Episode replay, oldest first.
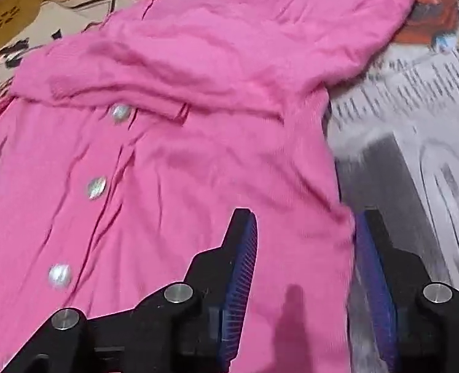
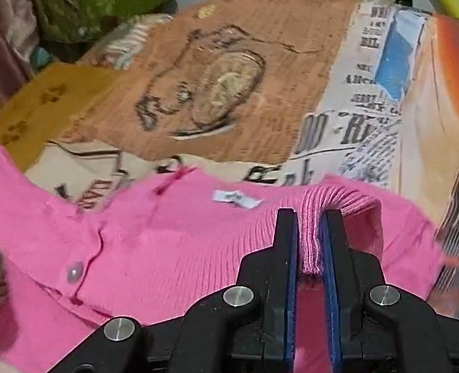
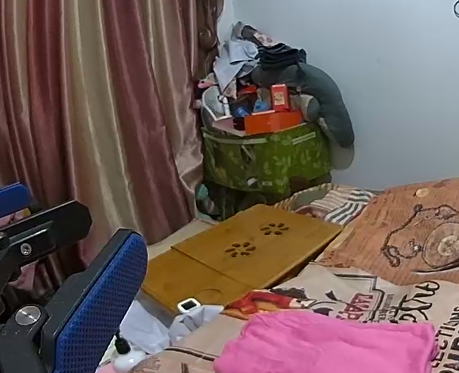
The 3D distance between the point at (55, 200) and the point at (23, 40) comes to 753 millimetres.
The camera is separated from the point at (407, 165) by 1711 millimetres.
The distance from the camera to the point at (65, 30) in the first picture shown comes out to 513 millimetres.
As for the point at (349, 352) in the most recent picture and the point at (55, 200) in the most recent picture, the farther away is the point at (55, 200) in the most recent picture.
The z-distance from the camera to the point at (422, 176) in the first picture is 168 millimetres.
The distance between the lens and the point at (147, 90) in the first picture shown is 251 millimetres.
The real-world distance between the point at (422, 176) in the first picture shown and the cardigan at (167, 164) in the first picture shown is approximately 146 millimetres.
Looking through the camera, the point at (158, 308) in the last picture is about 898 millimetres away.
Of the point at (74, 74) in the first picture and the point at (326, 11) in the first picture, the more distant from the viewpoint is the point at (74, 74) in the first picture.
